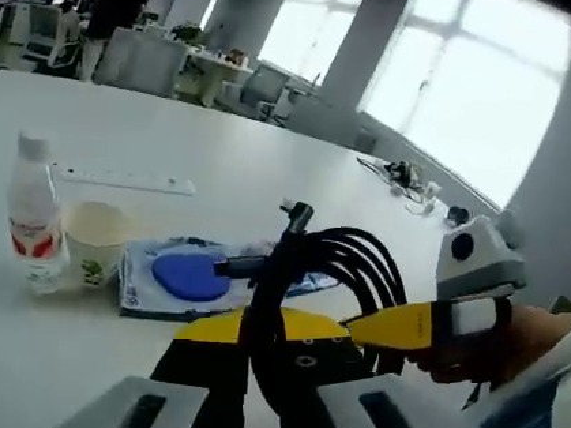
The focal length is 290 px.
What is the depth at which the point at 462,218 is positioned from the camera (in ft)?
4.35

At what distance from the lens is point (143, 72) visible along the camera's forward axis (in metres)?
1.29

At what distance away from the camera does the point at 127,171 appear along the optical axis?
0.47m

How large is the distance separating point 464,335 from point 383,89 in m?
2.87

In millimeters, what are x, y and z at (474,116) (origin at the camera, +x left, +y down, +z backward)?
(-1571, -738, -1882)

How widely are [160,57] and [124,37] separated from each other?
0.809ft

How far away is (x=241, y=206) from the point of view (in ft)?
1.82

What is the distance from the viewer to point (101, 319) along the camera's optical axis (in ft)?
0.79

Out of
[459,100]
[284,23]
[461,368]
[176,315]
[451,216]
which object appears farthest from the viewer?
[284,23]

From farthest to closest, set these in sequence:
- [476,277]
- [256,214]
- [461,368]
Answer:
[256,214] > [476,277] > [461,368]

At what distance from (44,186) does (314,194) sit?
0.67m

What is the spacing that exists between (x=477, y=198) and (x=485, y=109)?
718 millimetres

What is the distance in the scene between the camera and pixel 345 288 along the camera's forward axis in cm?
48.7

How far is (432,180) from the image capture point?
7.130 feet

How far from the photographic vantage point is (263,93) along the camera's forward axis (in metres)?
2.89

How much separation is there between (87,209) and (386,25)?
3.10 metres

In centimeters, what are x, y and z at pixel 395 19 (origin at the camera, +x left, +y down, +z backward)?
(-116.9, -190.7, -226.4)

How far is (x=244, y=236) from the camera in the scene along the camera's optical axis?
0.48 meters

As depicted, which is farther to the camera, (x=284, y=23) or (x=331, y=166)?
(x=284, y=23)

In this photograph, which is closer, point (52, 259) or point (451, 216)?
point (52, 259)

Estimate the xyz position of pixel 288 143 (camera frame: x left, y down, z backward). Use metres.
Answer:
(-0.012, -0.270, -1.089)

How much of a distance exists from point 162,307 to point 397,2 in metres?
3.25

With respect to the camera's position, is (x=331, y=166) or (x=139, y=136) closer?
(x=139, y=136)
